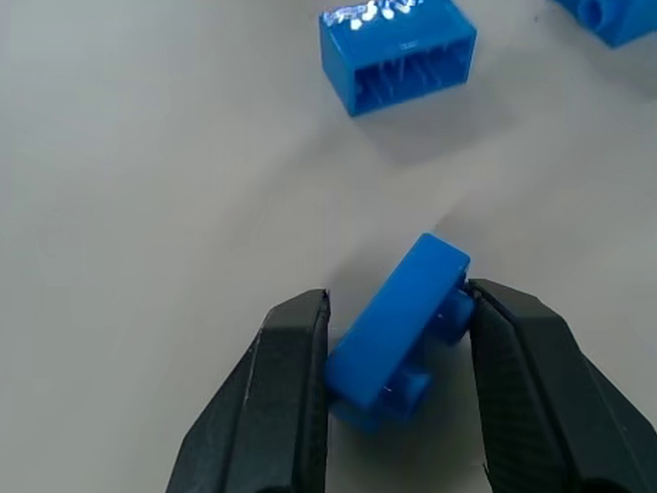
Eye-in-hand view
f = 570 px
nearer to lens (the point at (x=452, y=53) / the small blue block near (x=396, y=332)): the small blue block near (x=396, y=332)
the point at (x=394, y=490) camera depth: 0.09 m
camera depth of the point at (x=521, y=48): 0.15 m
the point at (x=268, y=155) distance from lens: 0.14 m
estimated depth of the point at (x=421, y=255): 0.10 m
